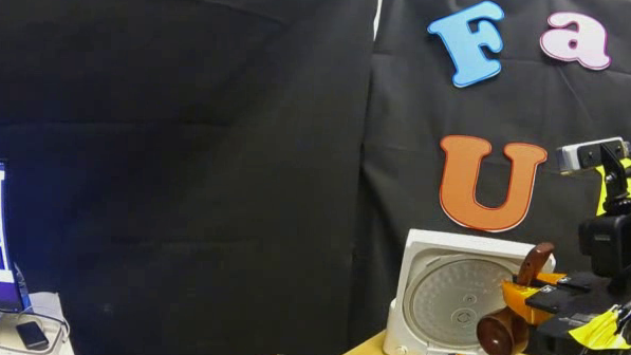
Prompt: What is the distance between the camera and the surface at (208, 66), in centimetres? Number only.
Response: 73.8

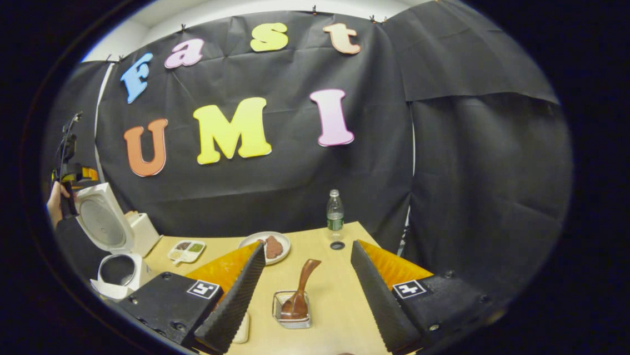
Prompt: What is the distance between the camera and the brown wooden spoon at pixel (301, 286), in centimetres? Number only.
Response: 31.1

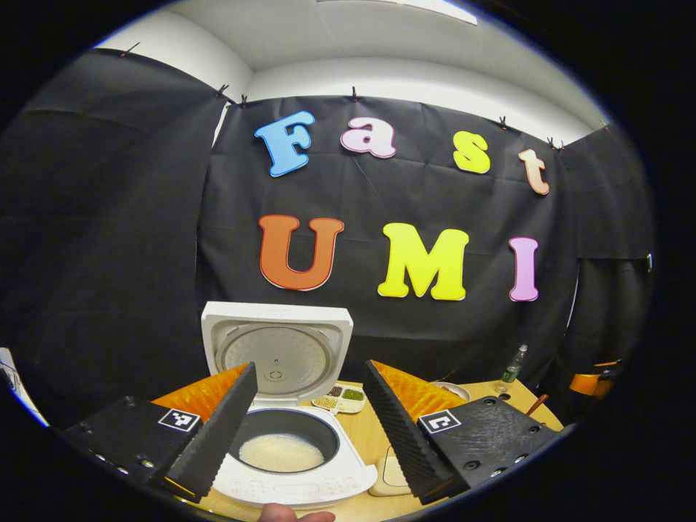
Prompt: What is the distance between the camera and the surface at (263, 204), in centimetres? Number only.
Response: 78.3

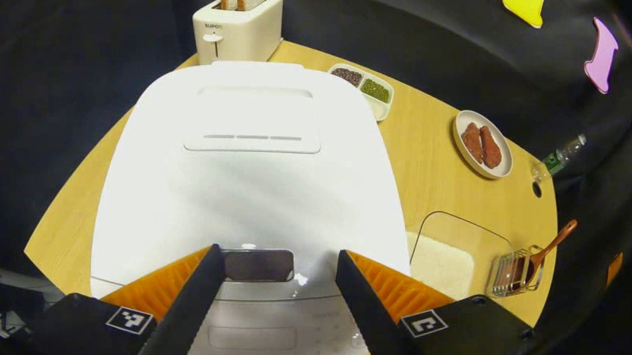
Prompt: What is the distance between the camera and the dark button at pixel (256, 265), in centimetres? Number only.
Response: 14.0

